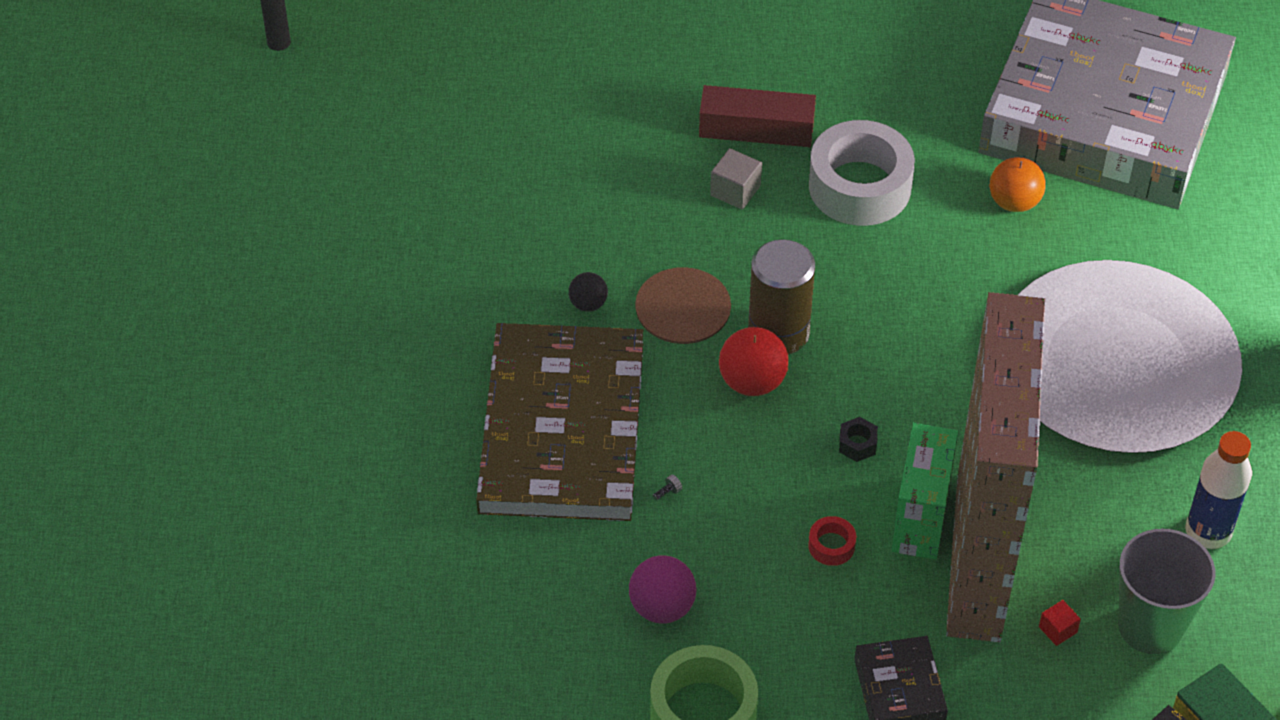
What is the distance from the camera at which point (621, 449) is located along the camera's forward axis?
2677mm

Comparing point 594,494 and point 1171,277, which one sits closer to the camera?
point 594,494

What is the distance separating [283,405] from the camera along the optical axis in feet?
8.999

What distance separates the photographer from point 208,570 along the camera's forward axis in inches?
103.02

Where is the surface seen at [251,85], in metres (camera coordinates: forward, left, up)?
(3.026, 0.452, 0.319)

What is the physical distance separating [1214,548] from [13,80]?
4.802ft

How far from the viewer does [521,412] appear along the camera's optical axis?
8.877ft

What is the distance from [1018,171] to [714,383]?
425 millimetres

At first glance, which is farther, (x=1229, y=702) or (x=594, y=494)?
(x=594, y=494)

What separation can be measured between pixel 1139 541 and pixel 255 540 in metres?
0.881

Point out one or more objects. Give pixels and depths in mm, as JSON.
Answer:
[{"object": "nut", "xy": [858, 430], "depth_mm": 2712}, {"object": "box", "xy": [996, 466], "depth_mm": 2335}]

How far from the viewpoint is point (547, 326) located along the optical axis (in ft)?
9.105

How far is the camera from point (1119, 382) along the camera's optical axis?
275.7 centimetres

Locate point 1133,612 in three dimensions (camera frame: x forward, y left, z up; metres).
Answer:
(2.505, -0.475, -0.243)

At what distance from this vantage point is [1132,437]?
106.37 inches

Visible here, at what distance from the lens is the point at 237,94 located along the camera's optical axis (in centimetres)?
301.7

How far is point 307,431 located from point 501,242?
32.4cm

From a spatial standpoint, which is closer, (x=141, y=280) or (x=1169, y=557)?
(x=1169, y=557)
